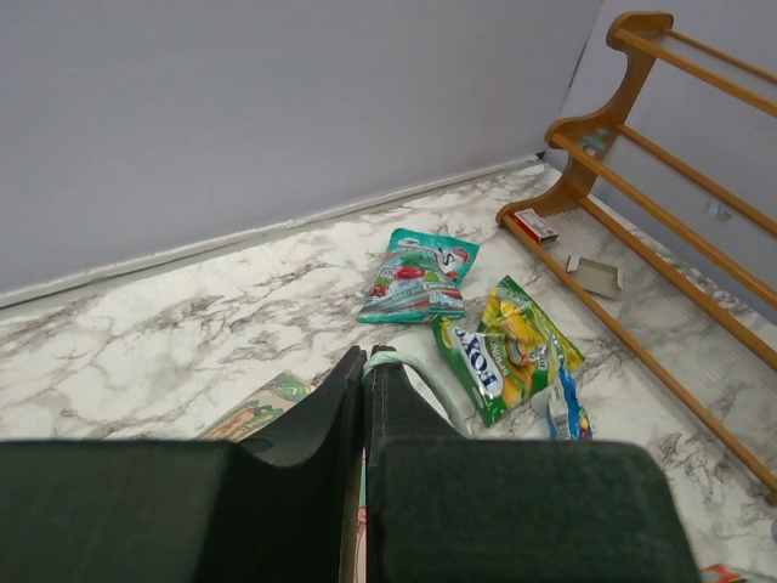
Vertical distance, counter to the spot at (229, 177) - 8.6 centimeters.
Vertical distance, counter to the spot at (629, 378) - 0.0 centimeters.
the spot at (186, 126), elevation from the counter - 16.5 centimeters.
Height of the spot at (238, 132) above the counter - 14.6 centimeters.
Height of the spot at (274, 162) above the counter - 9.4 centimeters.
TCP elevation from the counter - 32.7 centimeters.
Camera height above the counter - 44.8 centimeters.
